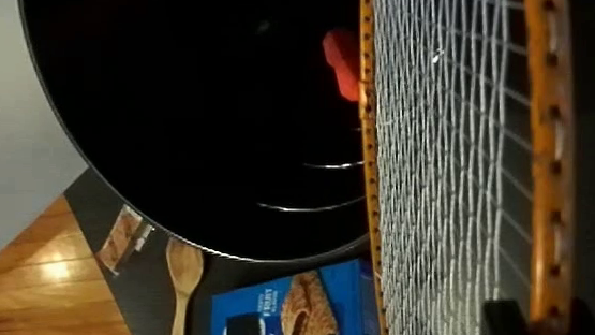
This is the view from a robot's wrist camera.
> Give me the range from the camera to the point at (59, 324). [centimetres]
Approx. 248 cm
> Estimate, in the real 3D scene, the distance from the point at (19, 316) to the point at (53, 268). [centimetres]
Approx. 26 cm
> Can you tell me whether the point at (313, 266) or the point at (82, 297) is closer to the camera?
The point at (313, 266)
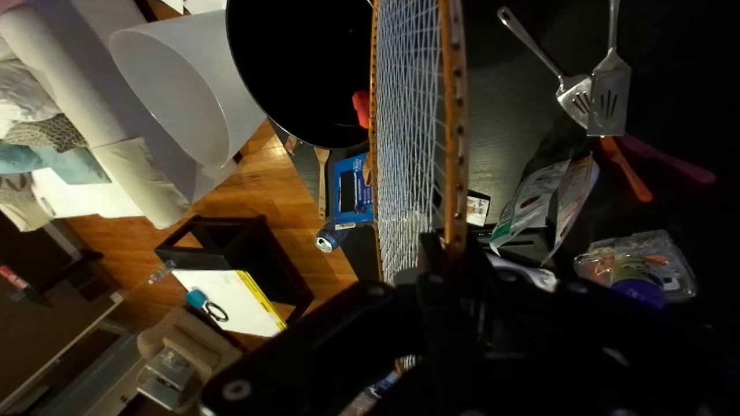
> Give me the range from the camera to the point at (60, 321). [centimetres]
Approx. 601 cm
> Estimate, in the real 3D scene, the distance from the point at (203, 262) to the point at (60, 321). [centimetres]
Approx. 465 cm
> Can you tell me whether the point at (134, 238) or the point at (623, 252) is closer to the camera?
The point at (623, 252)
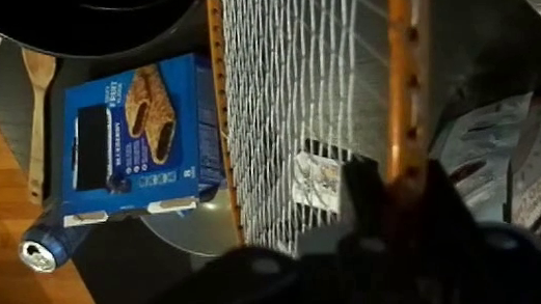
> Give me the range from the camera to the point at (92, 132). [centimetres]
Approx. 90 cm
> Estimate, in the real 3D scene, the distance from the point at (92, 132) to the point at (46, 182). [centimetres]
Approx. 21 cm
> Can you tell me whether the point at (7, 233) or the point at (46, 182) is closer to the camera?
The point at (46, 182)
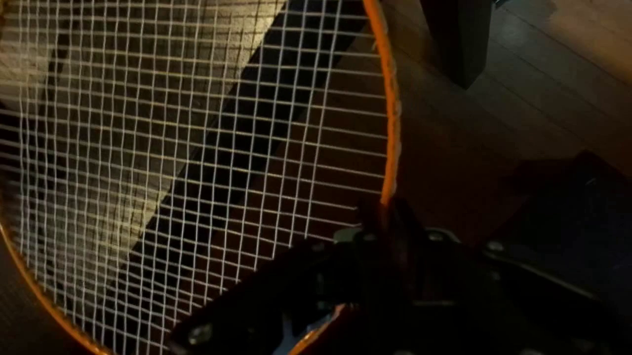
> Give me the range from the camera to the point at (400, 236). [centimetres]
Approx. 14 cm
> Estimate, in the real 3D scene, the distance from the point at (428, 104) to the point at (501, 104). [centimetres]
Approx. 16 cm
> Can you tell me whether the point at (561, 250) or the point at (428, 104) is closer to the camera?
The point at (561, 250)
